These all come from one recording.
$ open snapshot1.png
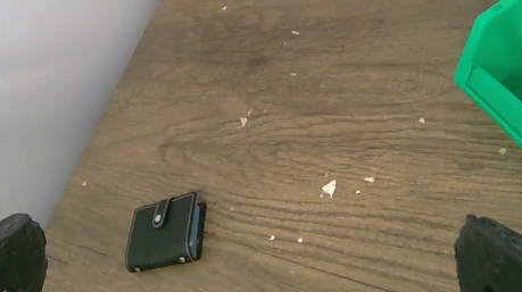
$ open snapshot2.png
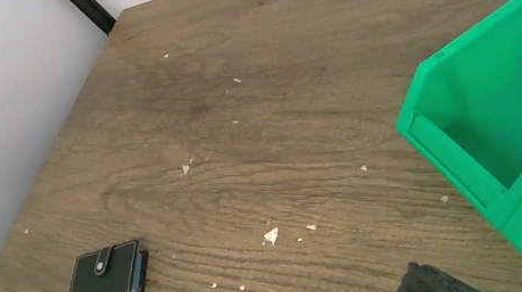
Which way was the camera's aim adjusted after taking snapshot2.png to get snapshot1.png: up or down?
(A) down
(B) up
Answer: A
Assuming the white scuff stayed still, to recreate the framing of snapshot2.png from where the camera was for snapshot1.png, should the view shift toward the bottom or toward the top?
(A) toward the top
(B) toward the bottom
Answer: A
